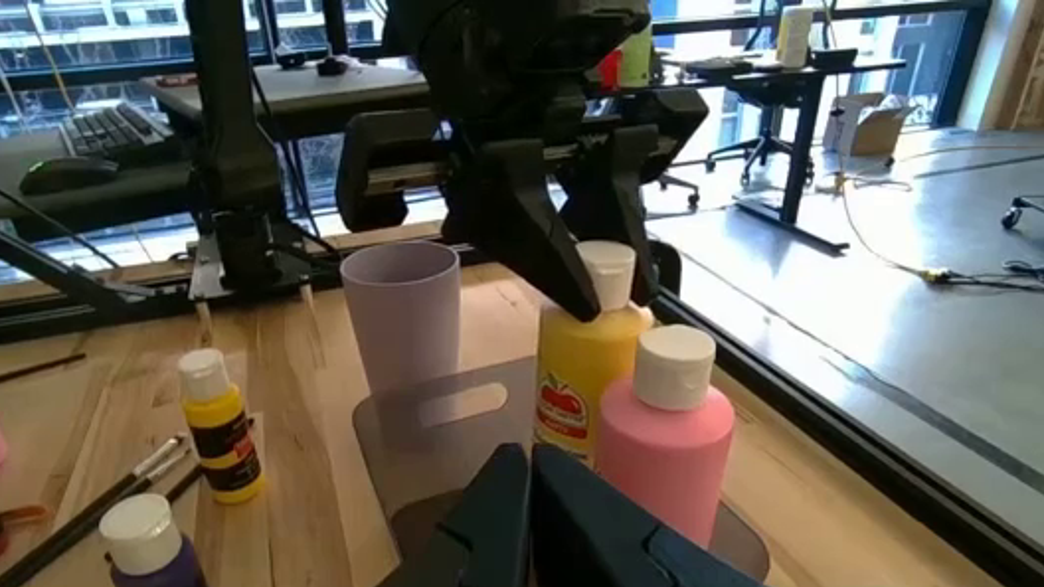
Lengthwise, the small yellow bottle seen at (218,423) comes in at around 10 cm.
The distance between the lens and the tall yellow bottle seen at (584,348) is 27 cm.
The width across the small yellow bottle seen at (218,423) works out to 3 cm.
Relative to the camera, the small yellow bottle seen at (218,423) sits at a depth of 38 cm.
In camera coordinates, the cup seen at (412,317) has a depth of 40 cm.
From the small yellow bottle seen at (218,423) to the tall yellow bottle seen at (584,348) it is 23 cm.
